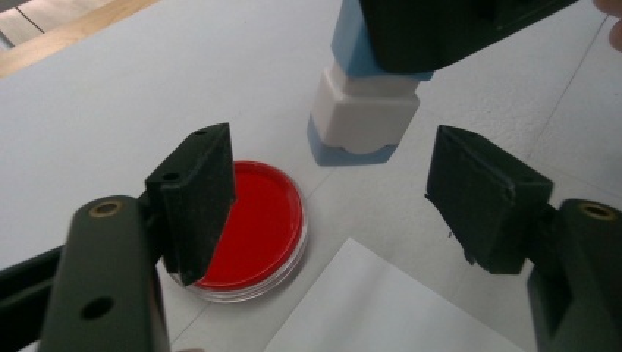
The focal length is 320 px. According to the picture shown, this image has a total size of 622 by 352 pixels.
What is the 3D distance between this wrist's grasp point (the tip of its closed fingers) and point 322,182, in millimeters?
90

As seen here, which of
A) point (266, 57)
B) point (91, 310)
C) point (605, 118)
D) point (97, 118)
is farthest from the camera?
point (266, 57)

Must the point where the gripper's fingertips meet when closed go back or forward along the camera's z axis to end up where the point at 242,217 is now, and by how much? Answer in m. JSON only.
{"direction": "forward", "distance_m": 0.064}

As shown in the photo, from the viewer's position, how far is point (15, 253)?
0.181 metres

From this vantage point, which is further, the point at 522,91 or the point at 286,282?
the point at 522,91

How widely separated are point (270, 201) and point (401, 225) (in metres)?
0.074

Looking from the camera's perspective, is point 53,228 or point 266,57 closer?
point 53,228

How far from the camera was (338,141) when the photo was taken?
0.231ft

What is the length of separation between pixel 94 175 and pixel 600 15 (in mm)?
438

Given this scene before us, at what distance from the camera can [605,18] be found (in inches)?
11.19

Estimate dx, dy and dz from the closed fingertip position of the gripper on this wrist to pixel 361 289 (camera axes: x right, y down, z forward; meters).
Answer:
(0.020, 0.061, 0.051)

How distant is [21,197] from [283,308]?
0.188 m

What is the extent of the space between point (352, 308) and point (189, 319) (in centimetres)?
7.9

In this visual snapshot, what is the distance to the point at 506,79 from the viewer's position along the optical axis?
9.58 inches

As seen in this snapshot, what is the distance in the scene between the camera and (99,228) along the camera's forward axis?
6.8cm

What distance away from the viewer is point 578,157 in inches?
7.76

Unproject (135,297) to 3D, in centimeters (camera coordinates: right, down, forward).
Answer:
(-2.9, 2.0, 5.2)

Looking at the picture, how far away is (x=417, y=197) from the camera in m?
0.187

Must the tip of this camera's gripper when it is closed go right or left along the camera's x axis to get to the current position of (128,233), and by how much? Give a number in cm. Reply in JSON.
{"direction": "left", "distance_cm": 4.3}

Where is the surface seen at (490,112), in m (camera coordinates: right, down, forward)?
(0.127, -0.045, 0.224)

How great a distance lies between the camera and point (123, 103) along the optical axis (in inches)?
9.94

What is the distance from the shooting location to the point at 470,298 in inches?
6.01

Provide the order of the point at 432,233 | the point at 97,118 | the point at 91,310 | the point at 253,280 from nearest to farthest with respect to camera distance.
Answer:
the point at 91,310
the point at 253,280
the point at 432,233
the point at 97,118

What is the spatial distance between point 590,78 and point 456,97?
0.345ft

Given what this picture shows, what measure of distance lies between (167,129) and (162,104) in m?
0.031

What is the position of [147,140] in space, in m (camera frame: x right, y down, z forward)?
(-0.117, -0.026, 0.227)

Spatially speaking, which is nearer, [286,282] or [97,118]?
[286,282]
